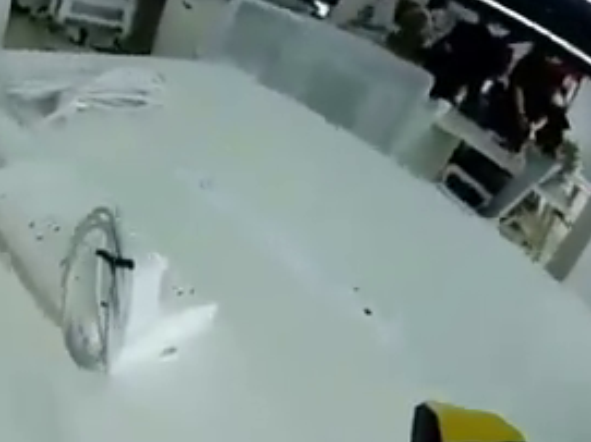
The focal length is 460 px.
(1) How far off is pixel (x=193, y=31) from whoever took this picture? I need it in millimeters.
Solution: About 2924 millimeters from the camera.
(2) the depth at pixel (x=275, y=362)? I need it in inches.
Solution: It's roughly 13.1 inches from the lens.
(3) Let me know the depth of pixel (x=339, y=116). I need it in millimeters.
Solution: I'd say 1207 millimeters.
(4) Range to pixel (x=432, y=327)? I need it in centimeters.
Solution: Its depth is about 47.7 centimeters.
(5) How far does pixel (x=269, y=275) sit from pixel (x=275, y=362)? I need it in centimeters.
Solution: I'd say 10.8 centimeters.
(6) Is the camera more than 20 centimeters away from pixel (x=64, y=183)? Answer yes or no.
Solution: Yes.
